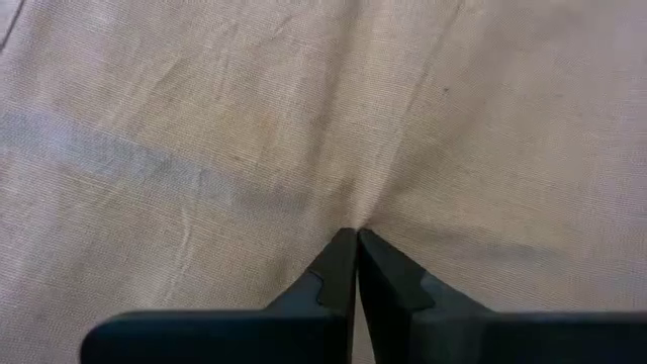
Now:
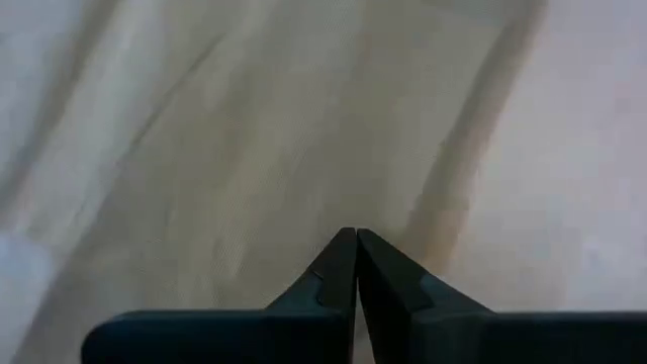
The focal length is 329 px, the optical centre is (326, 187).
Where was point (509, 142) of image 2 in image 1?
[557, 177]
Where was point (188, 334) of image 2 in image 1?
on the gripper
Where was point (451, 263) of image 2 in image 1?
[507, 293]
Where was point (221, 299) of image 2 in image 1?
hidden
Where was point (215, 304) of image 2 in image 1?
hidden
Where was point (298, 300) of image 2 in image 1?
on the gripper
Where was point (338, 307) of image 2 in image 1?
on the gripper
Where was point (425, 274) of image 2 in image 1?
on the gripper
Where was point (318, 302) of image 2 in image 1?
on the gripper
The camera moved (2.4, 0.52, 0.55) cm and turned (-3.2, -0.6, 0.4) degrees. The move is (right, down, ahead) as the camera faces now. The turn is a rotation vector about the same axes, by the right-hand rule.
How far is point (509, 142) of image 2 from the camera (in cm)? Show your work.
In image 1: (557, 177)
Lens distortion: small
Corrected for the turn = (557, 177) rotated by (3.2, 0.6, -0.4) degrees = (563, 157)
Shift in x = 563 - 509 = 54 px
Pixels from centre = 563 - 326 = 237 px
Depth = (focal length · move right - pixels from centre · move ahead) / shift = (329 · 2.4 - 237 · 0.55) / 54 = (789.6 - 130.35) / 54 = 659.25 / 54 = 12.2 cm
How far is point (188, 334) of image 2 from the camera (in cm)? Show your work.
In image 1: it moves with the camera, so can't triangulate
Depth by eye ≈ 3.5 cm
